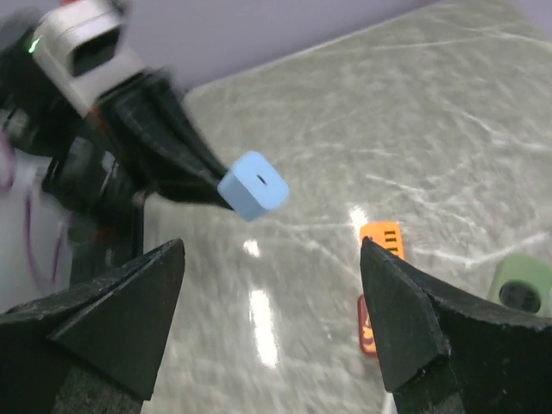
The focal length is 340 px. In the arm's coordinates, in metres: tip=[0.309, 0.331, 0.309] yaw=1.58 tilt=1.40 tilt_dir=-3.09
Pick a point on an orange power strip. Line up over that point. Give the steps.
Orange power strip: at (384, 233)
Where the gripper would land: (341, 341)
Gap right in the picture ≈ 0.064 m
Gap up in the picture ≈ 0.119 m
Picture right, in the arm's axes = (cos(yaw), sin(yaw)) = (cos(1.58), sin(1.58)) = (-0.009, 1.000)
Picture up, in the arm's axes = (-sin(yaw), cos(yaw)) = (-1.000, -0.009)
Move = gap right · picture right + gap up · picture up = 0.064 · (-0.009, 1.000) + 0.119 · (-1.000, -0.009) = (-0.120, 0.063) m
New position = tip + move = (0.309, 0.331) + (-0.120, 0.063) = (0.189, 0.394) m
Distance to move = √((-0.120)² + 0.063²) = 0.136 m
Lined up before the move (within 0.02 m)? 0.136 ≥ 0.02, so no
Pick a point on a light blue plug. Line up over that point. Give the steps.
Light blue plug: at (254, 189)
Where the gripper would land: (341, 341)
Gap right in the picture ≈ -0.031 m
Gap up in the picture ≈ 0.070 m
Picture right, in the arm's axes = (cos(yaw), sin(yaw)) = (cos(1.58), sin(1.58)) = (-0.009, 1.000)
Picture up, in the arm's axes = (-sin(yaw), cos(yaw)) = (-1.000, -0.009)
Move = gap right · picture right + gap up · picture up = -0.031 · (-0.009, 1.000) + 0.070 · (-1.000, -0.009) = (-0.070, -0.032) m
New position = tip + move = (0.309, 0.331) + (-0.070, -0.032) = (0.239, 0.299) m
Distance to move = √((-0.070)² + (-0.032)²) = 0.077 m
Lined up before the move (within 0.02 m)? 0.077 ≥ 0.02, so no
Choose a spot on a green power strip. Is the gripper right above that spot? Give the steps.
Green power strip: at (522, 282)
Where the gripper would land: (341, 341)
Gap right in the picture ≈ 0.196 m
Gap up in the picture ≈ 0.048 m
Picture right, in the arm's axes = (cos(yaw), sin(yaw)) = (cos(1.58), sin(1.58)) = (-0.009, 1.000)
Picture up, in the arm's axes = (-sin(yaw), cos(yaw)) = (-1.000, -0.009)
Move = gap right · picture right + gap up · picture up = 0.196 · (-0.009, 1.000) + 0.048 · (-1.000, -0.009) = (-0.050, 0.196) m
New position = tip + move = (0.309, 0.331) + (-0.050, 0.196) = (0.259, 0.527) m
Distance to move = √((-0.050)² + 0.196²) = 0.202 m
Lined up (within 0.02 m)? 0.202 ≥ 0.02, so no
